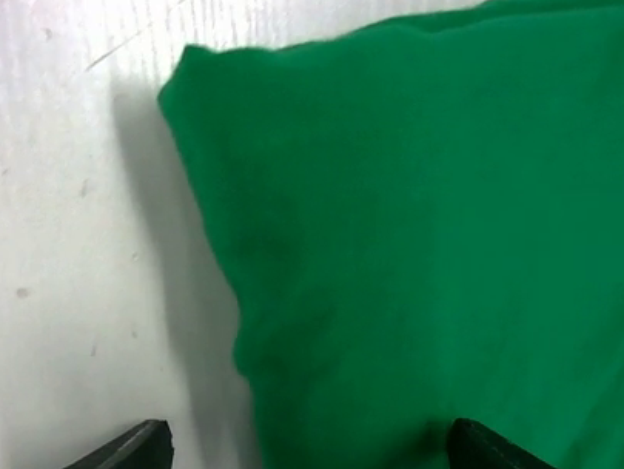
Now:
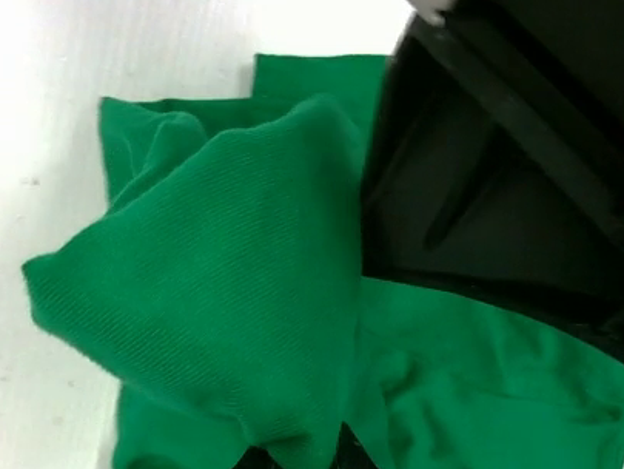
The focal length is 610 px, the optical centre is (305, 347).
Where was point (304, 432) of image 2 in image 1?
moved
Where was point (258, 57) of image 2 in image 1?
out of view
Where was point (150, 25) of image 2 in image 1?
out of view
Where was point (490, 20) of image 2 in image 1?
out of view
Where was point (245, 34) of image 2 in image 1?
out of view
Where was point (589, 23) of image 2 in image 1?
out of view
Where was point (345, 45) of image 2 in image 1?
out of view
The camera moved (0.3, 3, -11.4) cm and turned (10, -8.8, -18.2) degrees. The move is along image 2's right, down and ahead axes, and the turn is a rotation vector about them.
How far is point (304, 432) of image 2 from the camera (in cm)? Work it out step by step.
In image 1: it moved, so can't triangulate
Depth by eye ~ 11.2 cm
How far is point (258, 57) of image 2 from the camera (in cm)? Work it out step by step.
In image 1: out of view, so can't triangulate
Depth by eye ~ 23.5 cm
